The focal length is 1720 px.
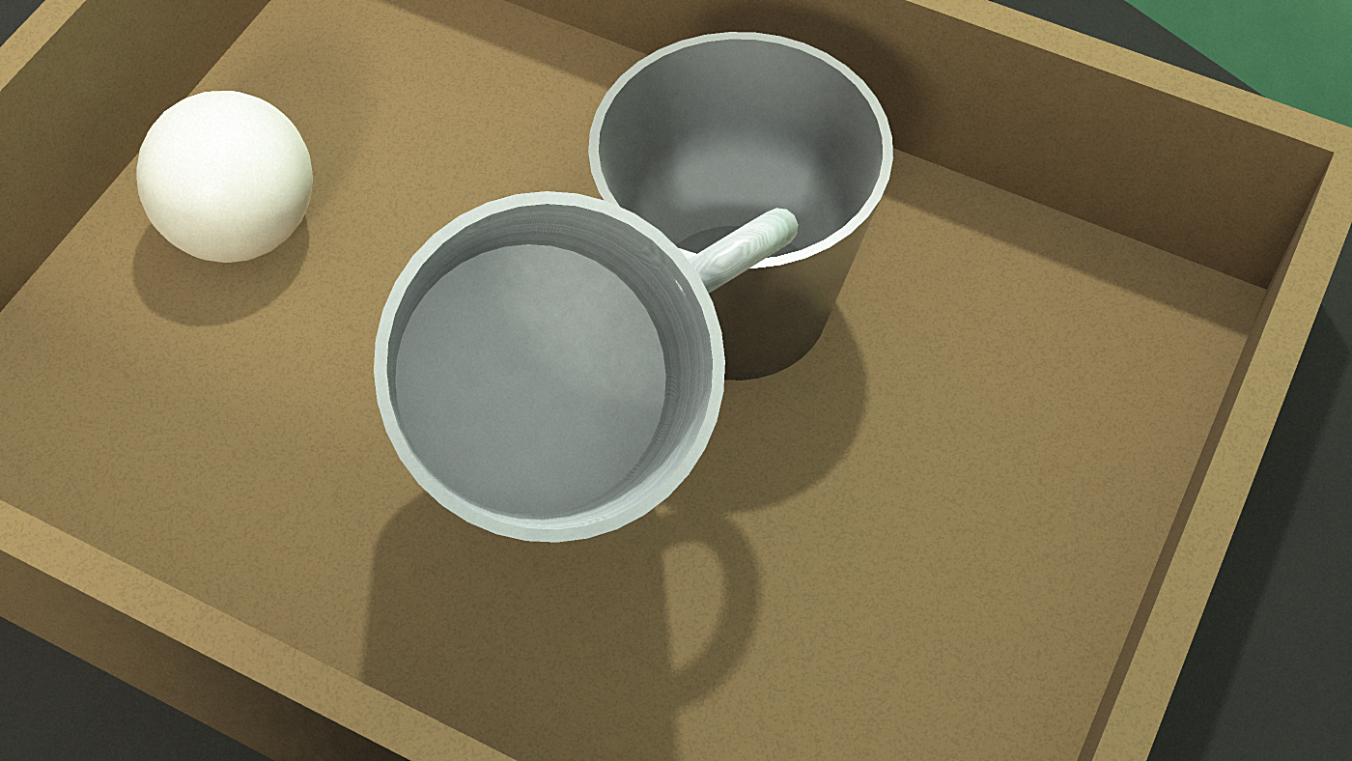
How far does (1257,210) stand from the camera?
552 mm

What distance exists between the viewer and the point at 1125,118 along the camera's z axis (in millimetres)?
548

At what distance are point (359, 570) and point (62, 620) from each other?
87 mm

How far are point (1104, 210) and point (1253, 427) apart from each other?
0.139 metres

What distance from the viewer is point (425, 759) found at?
420 millimetres

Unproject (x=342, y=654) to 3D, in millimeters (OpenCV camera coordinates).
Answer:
(-99, 82, 512)

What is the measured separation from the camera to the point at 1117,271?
0.584 m

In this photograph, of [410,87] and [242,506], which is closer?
[242,506]

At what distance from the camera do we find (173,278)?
0.586 m

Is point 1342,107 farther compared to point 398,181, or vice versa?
point 1342,107

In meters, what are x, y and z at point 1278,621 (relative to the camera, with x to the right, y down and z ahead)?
(0.182, 0.073, 0.519)

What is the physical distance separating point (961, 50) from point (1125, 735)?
0.238 metres

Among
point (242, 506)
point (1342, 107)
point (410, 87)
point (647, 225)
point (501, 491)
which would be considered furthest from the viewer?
point (1342, 107)

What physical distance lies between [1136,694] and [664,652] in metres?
0.145

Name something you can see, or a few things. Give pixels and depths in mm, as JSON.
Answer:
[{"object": "ball", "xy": [224, 176], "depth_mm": 545}, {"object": "cup", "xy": [742, 160], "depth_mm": 568}]

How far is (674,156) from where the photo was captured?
559 millimetres

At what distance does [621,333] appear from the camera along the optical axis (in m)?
0.497

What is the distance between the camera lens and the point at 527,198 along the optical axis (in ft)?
1.342
